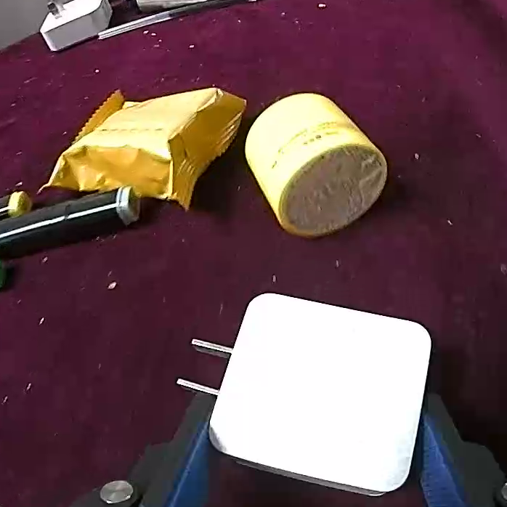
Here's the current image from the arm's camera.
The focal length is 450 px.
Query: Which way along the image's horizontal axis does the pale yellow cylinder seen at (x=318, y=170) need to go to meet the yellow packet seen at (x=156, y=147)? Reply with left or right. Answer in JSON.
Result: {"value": "left"}
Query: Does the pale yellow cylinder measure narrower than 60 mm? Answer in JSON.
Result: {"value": true}
